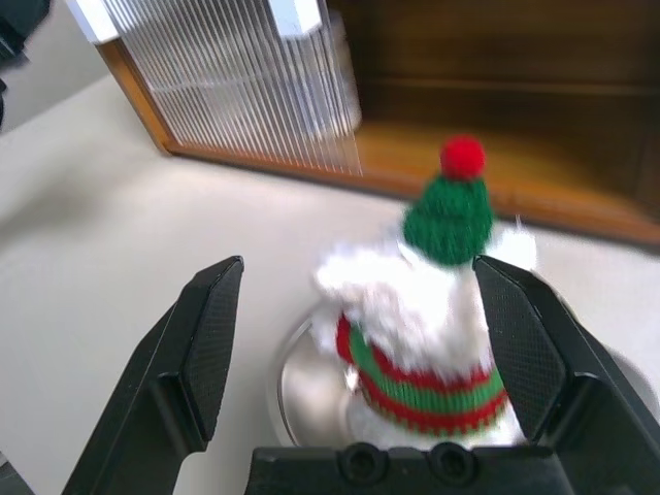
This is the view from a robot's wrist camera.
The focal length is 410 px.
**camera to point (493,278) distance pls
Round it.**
10cm.

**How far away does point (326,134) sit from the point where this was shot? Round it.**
Approximately 33cm.

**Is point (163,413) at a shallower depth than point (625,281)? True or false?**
true

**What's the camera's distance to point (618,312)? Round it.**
Roughly 22cm from the viewpoint.

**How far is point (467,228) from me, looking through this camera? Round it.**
Its depth is about 13cm.

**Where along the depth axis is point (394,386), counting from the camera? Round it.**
About 15cm from the camera.

